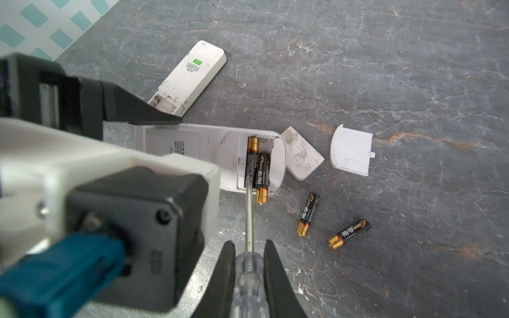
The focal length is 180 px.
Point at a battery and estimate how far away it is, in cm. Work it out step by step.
Pixel: (361, 226)
Endpoints: (329, 245), (368, 222)
Span in the image = sqrt((368 - 329)**2 + (245 - 222)**2) = 45 px
Physical span ~ 4.3 cm
Depth = focal length * physical span / span in the image = 180 * 4.3 / 45 = 17.2 cm
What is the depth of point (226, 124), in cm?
24.6
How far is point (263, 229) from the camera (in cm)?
19.4
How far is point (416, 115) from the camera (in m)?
0.210
